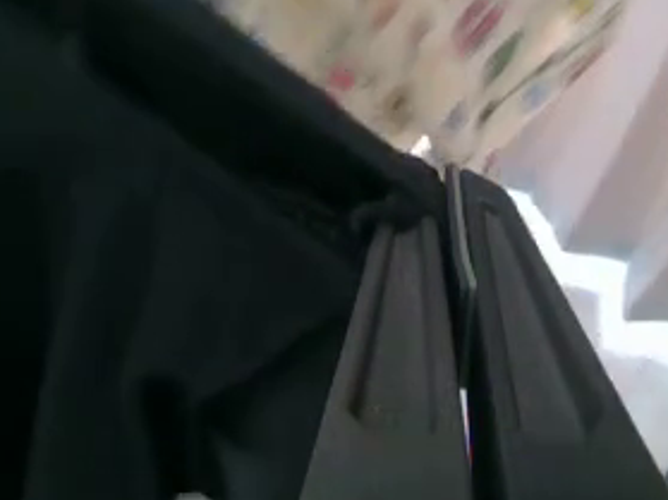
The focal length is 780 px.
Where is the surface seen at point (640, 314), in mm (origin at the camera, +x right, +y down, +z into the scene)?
(533, 112, 1334)

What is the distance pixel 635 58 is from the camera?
3.860ft

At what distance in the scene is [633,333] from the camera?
4.333 ft

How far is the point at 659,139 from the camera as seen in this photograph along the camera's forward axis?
123.2cm

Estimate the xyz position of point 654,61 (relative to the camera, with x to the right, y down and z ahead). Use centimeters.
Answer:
(49.3, -29.2, 115.9)

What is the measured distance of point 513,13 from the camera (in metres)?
0.595

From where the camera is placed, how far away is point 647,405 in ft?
4.043

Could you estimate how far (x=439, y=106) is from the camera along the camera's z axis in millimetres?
612

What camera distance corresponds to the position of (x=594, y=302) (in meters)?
1.351

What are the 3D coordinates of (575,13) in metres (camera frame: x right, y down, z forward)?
(0.212, -0.209, 0.666)

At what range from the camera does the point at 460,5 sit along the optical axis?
53.9 cm

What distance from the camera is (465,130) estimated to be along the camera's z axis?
66.4 cm
